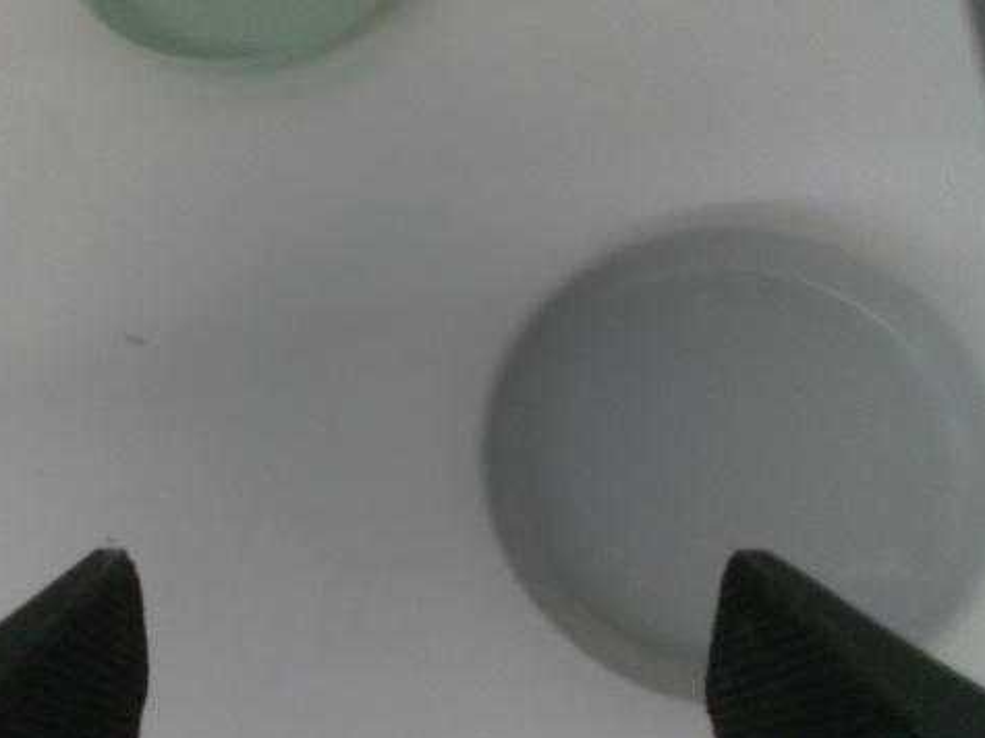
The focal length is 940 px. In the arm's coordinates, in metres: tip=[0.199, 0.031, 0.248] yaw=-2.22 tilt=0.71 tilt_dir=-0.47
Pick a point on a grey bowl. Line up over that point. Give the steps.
Grey bowl: pixel (749, 457)
Spot straight below the gripper: (496, 682)
Offset right in the picture ≈ 0.101 m
Offset up in the picture ≈ 0.083 m
Picture right, in the arm's axes = (cos(yaw), sin(yaw)) = (cos(-2.22), sin(-2.22)) = (-0.605, -0.797)
Picture up, in the arm's axes = (-sin(yaw), cos(yaw)) = (0.797, -0.605)
Move = offset right * picture right + offset up * picture up = 0.101 * (-0.605, -0.797) + 0.083 * (0.797, -0.605) = (0.005, -0.131) m
Goal = tip + move = (0.199, 0.031) + (0.005, -0.131) = (0.204, -0.100) m
Distance to move = sqrt(0.005^2 + (-0.131)^2) = 0.131 m
Lined up before moving (within 0.02 m)? 0.131 >= 0.02, so no
